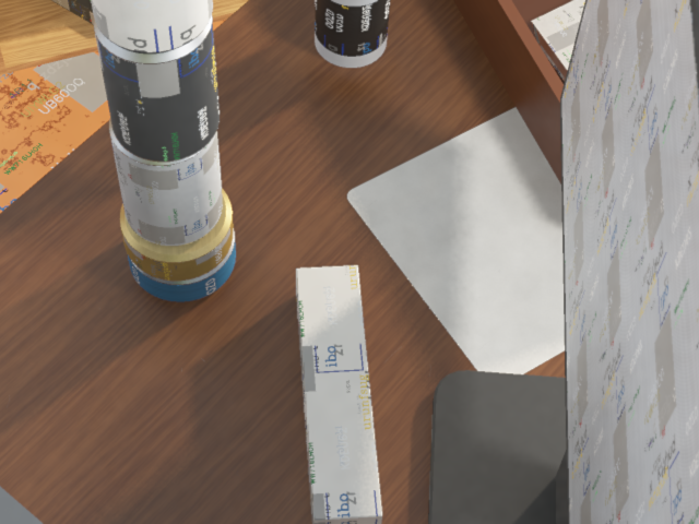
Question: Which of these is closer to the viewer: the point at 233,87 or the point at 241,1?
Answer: point at 233,87

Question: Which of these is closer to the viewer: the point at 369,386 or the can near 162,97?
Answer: can near 162,97

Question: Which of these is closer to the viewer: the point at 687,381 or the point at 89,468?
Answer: point at 687,381

